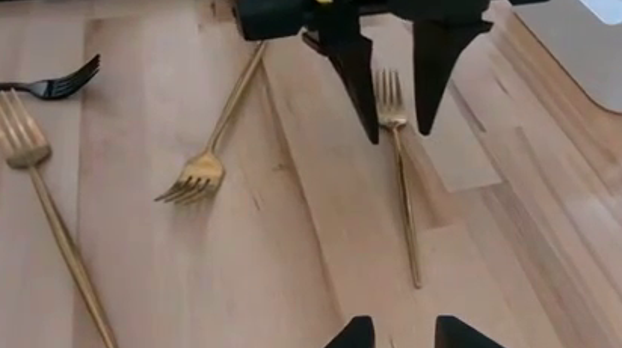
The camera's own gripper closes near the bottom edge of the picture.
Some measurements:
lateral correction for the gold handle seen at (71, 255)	Left
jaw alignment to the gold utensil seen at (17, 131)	24.4 cm to the left, then 1.5 cm up
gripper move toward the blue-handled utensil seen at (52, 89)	24.1 cm to the left, then 4.0 cm up, then 27.8 cm forward
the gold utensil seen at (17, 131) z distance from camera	32.5 cm
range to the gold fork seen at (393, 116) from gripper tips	28.6 cm
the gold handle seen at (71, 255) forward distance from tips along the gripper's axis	16.0 cm
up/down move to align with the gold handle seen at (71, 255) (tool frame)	4.4 cm down
